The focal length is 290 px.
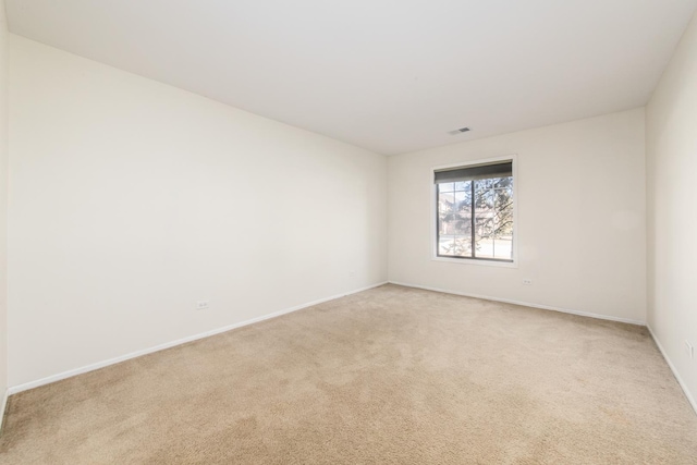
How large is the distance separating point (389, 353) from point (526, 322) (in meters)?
1.98

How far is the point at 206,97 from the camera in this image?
3.23 metres

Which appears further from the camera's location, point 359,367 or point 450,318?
point 450,318

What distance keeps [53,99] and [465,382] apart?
3968 mm

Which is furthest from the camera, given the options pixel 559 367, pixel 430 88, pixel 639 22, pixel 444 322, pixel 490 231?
pixel 490 231

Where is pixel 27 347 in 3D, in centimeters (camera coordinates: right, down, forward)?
(-246, 89, 223)

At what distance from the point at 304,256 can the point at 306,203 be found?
0.80 metres

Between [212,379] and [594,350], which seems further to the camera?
[594,350]

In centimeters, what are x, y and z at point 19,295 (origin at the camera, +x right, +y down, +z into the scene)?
(-248, 48, 220)

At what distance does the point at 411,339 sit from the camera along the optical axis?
3150 millimetres

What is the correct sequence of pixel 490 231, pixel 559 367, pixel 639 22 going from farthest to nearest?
pixel 490 231 > pixel 559 367 > pixel 639 22

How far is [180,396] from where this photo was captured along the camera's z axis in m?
2.12

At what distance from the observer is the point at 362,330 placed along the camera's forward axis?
3426 mm

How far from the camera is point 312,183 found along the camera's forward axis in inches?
176

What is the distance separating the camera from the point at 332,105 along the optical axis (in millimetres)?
3455

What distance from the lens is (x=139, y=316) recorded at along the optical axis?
2797 millimetres

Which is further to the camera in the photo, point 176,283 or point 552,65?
point 176,283

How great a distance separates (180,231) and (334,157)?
2.67 meters

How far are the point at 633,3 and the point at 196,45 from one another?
309 centimetres

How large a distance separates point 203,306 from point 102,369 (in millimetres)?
959

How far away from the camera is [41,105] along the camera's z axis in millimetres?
2279

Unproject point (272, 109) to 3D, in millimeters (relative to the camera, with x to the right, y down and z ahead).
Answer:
(-927, -1507, 3566)

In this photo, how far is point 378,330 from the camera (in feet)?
11.2
